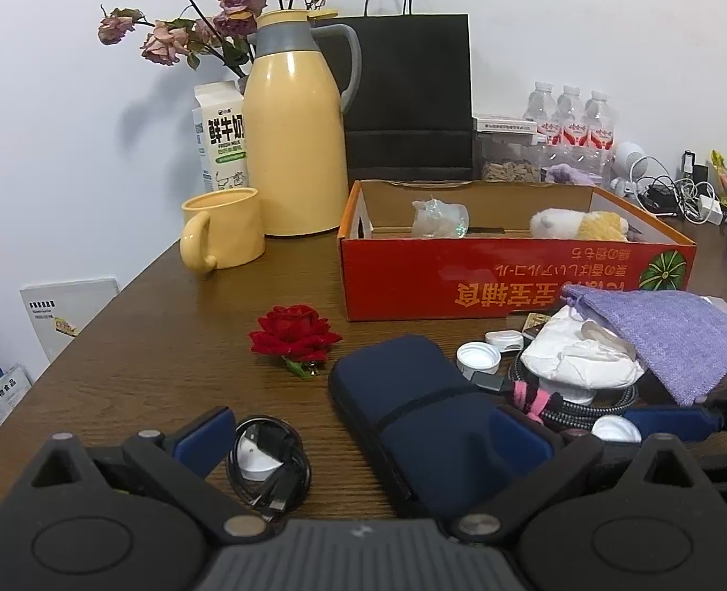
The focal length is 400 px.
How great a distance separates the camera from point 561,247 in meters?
0.285

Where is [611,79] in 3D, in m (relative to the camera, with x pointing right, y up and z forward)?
(0.520, 0.462, 0.632)

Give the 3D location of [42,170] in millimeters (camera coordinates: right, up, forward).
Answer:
(-829, 334, 747)

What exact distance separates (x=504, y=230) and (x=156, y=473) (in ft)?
1.704

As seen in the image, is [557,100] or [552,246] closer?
[552,246]

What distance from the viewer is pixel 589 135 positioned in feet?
2.137

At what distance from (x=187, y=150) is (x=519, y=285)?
0.726 meters

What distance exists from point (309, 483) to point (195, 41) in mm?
642

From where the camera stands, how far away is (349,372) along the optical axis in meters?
0.232

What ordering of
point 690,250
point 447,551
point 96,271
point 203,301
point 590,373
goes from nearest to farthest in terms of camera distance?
1. point 447,551
2. point 590,373
3. point 690,250
4. point 203,301
5. point 96,271

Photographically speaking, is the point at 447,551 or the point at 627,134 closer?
the point at 447,551

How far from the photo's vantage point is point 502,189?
1.614ft

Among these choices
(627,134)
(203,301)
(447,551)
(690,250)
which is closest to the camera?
(447,551)

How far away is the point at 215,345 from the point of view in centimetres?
31.3

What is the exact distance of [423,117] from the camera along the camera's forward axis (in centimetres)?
60.6

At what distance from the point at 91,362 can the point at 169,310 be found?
0.335 feet

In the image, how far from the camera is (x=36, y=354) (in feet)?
3.343

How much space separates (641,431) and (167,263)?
539 mm

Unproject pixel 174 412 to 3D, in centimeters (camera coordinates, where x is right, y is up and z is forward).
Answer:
(-12.8, -7.8, 24.1)

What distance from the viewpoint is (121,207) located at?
0.800m

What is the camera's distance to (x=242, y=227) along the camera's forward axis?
0.448 m

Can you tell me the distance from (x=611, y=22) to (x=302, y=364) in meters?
0.895

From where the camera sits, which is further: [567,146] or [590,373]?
[567,146]
